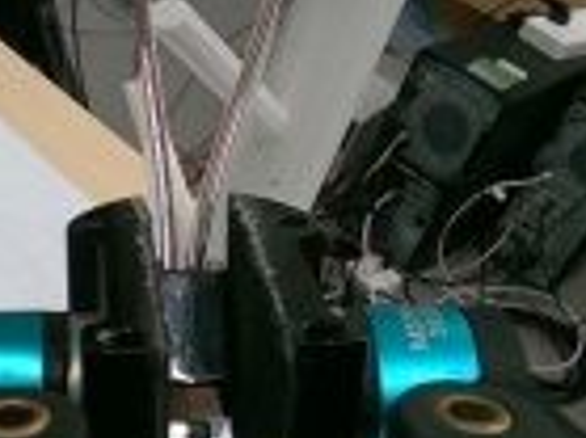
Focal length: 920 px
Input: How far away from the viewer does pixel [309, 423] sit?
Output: About 8.9 cm.
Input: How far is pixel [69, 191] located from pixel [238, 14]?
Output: About 190.2 cm.
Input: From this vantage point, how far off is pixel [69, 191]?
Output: About 46.5 cm.
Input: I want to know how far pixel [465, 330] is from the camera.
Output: About 9.5 cm.
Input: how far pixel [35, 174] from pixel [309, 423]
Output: About 40.3 cm.
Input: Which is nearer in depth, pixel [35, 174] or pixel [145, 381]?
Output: Pixel [145, 381].
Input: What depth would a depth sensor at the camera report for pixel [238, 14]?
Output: About 230.6 cm.
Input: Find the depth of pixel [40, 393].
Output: About 7.6 cm.
